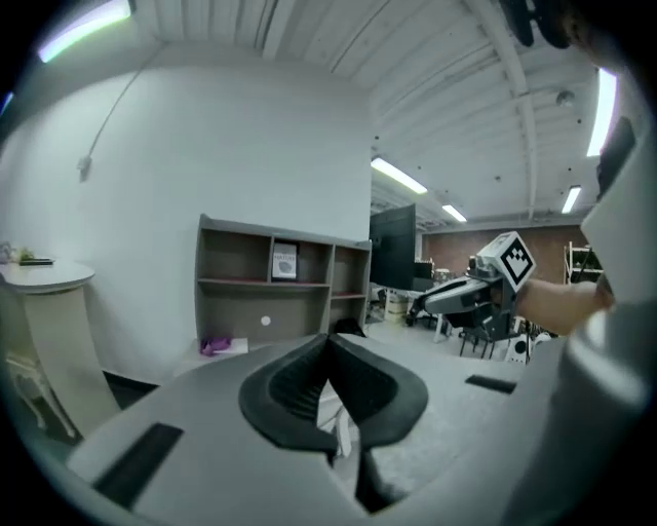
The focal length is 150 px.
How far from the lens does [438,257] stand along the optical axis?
433.3 centimetres

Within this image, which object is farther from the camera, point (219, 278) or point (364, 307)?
point (364, 307)

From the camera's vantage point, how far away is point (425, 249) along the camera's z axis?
4.768 meters

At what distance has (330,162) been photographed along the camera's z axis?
91.0cm

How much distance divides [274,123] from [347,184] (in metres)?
0.609

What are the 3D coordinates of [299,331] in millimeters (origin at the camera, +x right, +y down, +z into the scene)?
(-158, 420, 861)

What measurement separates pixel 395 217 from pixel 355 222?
516 mm

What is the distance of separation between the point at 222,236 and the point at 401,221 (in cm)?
130.4

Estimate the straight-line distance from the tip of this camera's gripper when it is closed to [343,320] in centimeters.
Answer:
91.4

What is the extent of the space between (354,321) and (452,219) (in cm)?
484.8

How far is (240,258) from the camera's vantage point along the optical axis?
0.721 metres

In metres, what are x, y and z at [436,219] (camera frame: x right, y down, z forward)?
(3.276, -1.219, 3.937)

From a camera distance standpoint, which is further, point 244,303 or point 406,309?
point 406,309

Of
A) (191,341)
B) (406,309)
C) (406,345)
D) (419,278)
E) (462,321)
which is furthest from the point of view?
(406,309)

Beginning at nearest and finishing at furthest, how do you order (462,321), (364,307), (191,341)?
(462,321) → (191,341) → (364,307)

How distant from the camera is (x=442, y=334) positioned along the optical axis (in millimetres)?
2279

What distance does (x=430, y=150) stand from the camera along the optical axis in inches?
69.14

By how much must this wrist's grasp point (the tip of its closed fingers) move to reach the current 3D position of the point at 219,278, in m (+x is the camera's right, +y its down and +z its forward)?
(-0.512, 0.034, 0.534)

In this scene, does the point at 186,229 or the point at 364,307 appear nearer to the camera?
the point at 186,229

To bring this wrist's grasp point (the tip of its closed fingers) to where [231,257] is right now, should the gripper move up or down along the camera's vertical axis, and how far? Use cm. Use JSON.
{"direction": "up", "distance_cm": 6.9}

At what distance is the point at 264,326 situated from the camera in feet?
2.567

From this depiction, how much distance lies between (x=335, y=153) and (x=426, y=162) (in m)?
2.164

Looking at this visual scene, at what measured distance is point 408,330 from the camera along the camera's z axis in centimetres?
256.6

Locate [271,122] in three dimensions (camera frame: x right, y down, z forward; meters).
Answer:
(-0.332, -0.841, 0.730)

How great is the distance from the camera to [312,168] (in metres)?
0.861

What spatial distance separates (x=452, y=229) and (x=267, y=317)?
5.471 meters

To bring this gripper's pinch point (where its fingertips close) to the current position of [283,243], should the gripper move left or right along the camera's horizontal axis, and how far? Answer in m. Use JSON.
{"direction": "left", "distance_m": 0.235}
